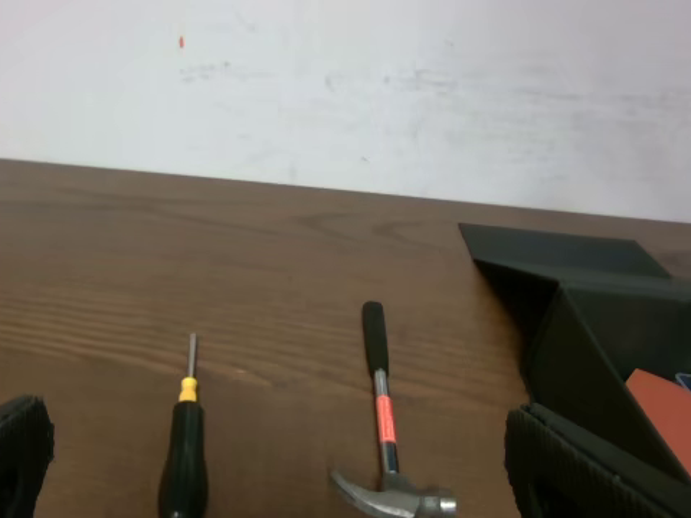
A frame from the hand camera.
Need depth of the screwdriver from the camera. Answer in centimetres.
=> 24.0
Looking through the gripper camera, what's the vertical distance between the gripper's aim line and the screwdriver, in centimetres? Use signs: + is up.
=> -13.8
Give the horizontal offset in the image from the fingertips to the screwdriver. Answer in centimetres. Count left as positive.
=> +5.0
